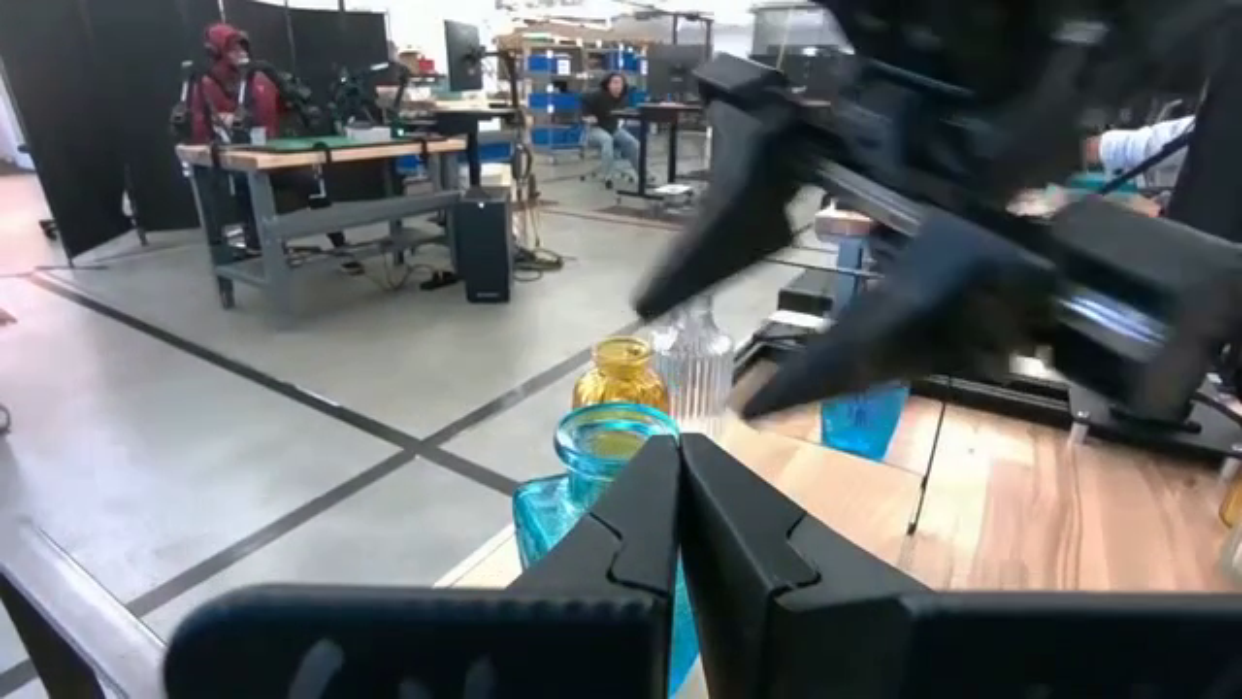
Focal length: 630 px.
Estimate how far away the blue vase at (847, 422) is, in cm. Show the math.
Physical size ≈ 6.0 cm
Edges: (821, 422), (897, 422)
Apparent size = 897 − 821 = 76 px
Depth = focal length × physical size ÷ apparent size = 630 × 6.0 ÷ 76 = 49.7 cm
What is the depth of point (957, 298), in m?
0.160
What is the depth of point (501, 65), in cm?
480.2
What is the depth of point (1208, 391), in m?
0.555
